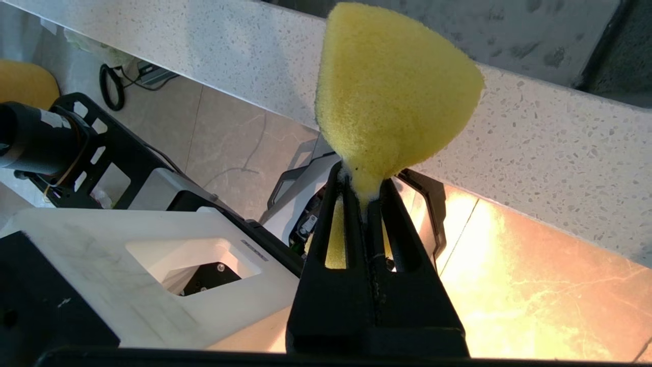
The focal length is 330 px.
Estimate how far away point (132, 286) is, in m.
0.207
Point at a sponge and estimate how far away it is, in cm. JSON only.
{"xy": [392, 86], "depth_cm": 10.4}
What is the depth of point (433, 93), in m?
0.107
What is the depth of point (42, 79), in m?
1.875
